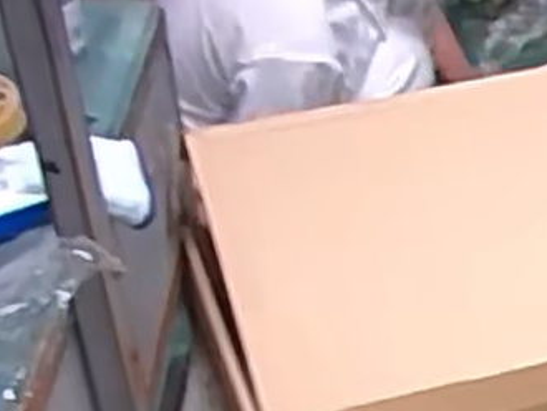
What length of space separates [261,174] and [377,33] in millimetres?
574

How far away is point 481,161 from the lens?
2.947 ft

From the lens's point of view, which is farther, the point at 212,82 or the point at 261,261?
the point at 212,82

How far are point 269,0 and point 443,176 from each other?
1.782 feet

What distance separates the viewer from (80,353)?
0.648 m

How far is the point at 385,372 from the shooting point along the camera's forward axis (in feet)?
3.346

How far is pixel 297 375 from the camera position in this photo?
102.8 centimetres

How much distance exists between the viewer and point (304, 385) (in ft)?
3.378

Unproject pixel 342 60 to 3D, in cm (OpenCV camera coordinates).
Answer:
(8.2, -17.1, 142.5)

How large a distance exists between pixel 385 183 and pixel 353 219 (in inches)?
1.85

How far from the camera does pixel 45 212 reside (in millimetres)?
641

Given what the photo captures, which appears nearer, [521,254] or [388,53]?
[521,254]

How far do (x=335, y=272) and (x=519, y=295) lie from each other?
0.153m

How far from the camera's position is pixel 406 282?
3.220 feet

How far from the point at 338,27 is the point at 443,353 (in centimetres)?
53.7

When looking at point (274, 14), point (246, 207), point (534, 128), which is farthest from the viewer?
point (274, 14)

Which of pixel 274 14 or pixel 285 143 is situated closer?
pixel 285 143

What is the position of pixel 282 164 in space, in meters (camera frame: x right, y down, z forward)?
(0.007, -0.031, 0.934)

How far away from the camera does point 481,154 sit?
35.19 inches

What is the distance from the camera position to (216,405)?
856mm

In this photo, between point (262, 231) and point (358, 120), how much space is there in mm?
135

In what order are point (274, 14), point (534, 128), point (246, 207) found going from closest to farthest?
point (534, 128)
point (246, 207)
point (274, 14)

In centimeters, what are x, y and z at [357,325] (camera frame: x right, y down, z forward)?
(7.1, 10.2, 100.2)
